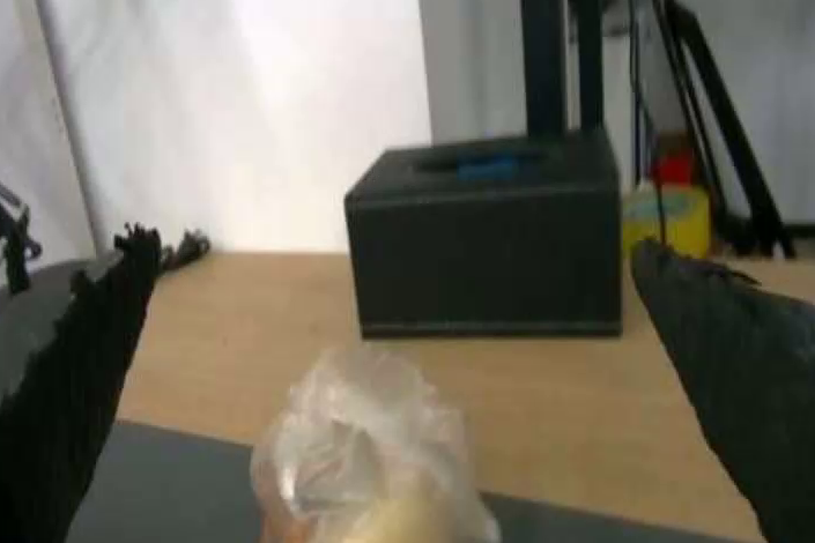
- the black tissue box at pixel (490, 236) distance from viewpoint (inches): 16.0
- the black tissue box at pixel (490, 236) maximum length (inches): 7.6
